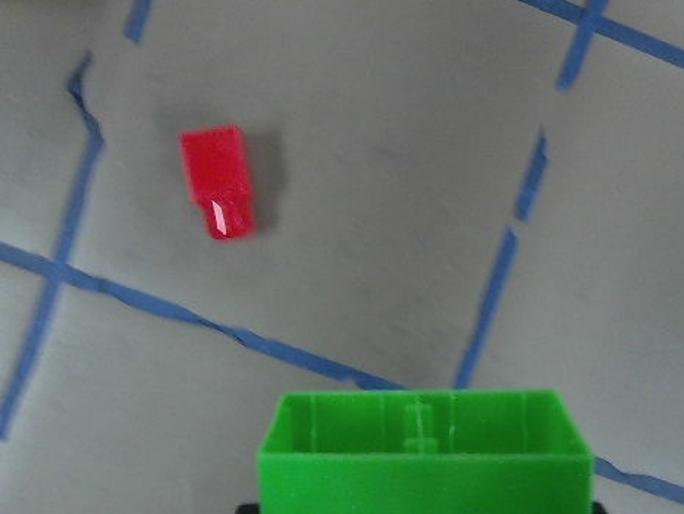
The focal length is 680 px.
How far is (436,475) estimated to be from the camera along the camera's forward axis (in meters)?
0.13

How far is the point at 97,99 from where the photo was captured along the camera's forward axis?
1.264ft

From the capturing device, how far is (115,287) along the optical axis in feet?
1.28

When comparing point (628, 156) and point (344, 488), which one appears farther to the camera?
point (628, 156)

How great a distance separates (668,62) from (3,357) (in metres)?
0.41

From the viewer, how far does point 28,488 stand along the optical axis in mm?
392

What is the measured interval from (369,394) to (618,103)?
0.30m

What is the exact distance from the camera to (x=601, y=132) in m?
0.39

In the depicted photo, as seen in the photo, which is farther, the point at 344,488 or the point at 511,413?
the point at 511,413

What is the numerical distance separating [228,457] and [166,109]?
20.1 centimetres

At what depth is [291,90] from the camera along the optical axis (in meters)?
0.39

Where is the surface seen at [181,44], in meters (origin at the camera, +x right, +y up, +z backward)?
(-0.089, 0.117, -0.385)

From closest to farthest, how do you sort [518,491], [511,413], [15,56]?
[518,491] → [511,413] → [15,56]

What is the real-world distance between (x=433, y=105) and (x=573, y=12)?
0.10m

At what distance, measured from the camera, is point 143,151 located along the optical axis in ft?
1.27

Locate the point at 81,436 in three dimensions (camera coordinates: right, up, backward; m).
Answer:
(-0.149, -0.103, -0.392)

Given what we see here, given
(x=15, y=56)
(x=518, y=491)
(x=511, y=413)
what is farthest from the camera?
(x=15, y=56)

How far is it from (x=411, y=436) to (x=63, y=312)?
29.4 centimetres

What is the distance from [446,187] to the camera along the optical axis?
0.39m

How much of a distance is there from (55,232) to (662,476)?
382 mm

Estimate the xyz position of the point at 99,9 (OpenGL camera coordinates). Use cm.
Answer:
(-13.3, 13.5, -38.3)

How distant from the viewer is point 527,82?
386mm

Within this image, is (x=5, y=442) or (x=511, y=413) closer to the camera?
(x=511, y=413)
